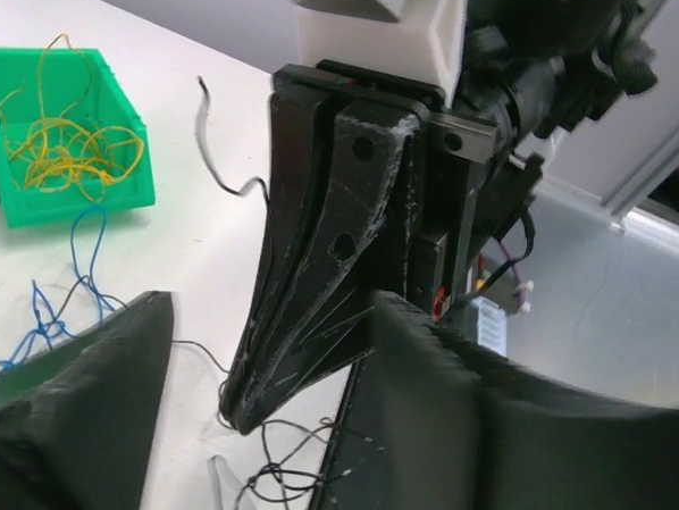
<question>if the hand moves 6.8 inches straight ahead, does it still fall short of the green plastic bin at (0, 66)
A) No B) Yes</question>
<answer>B) Yes</answer>
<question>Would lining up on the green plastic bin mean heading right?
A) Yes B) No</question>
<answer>B) No</answer>
